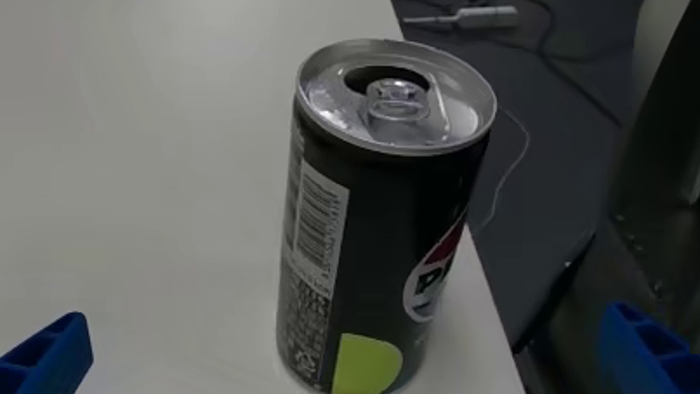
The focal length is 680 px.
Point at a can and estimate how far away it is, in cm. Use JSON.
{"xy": [383, 164], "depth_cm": 16.0}
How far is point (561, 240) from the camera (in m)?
1.505
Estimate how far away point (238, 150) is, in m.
0.316
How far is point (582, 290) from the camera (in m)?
0.413
